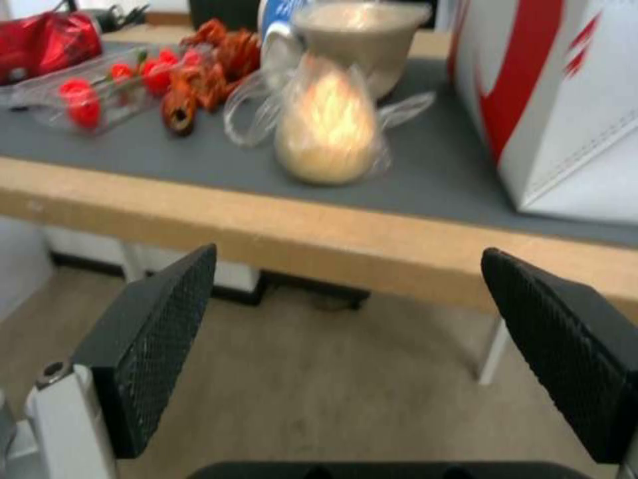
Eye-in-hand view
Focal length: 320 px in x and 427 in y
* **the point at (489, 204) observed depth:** 224 mm
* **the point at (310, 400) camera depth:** 1004 mm
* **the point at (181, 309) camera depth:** 97 mm
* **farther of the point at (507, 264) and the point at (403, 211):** The point at (403, 211)
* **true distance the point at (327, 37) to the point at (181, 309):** 275 mm
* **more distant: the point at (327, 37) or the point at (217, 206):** The point at (327, 37)
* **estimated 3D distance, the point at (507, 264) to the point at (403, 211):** 118 mm
